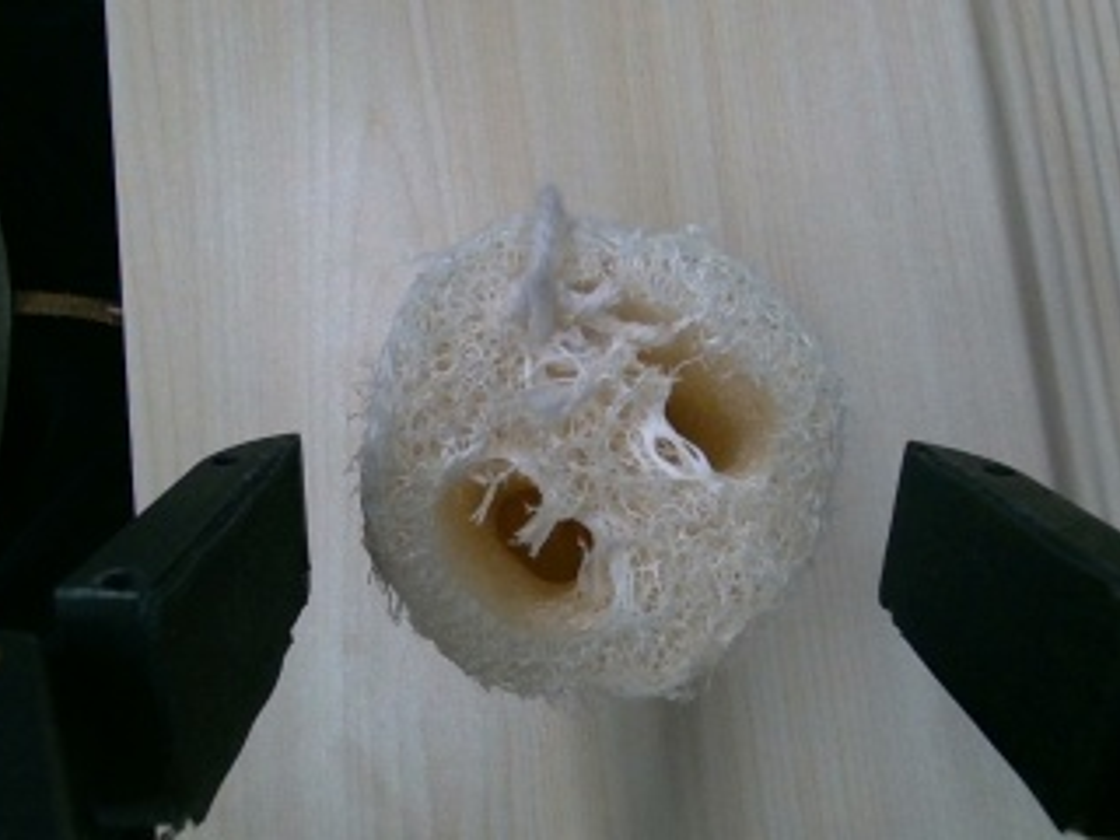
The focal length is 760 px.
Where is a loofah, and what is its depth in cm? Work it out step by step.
Location: (607, 397)
Edges: (524, 696), (662, 236)
Apparent size = sqrt((662 - 524)^2 + (696 - 236)^2) = 480 px
Real size ≈ 6.0 cm
Depth = focal length * real size / apparent size = 760 * 6.0 / 480 = 9.5 cm
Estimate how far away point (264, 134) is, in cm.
18.9
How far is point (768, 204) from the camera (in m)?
0.171
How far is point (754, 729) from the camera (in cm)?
16.2
